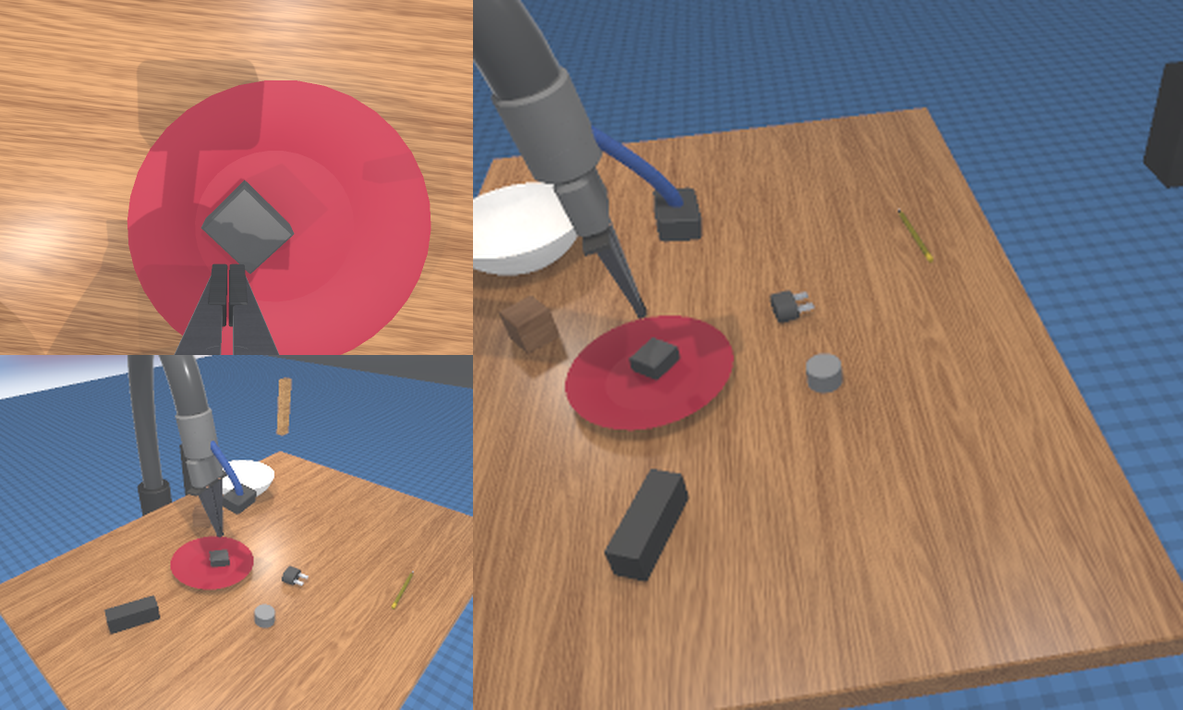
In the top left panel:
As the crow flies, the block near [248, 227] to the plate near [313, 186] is 2 inches.
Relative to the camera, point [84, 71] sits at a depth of 6 inches.
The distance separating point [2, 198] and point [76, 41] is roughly 4 inches.
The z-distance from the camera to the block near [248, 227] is 6 inches.
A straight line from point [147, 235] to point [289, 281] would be 4 inches long.
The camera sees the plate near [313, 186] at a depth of 6 inches.
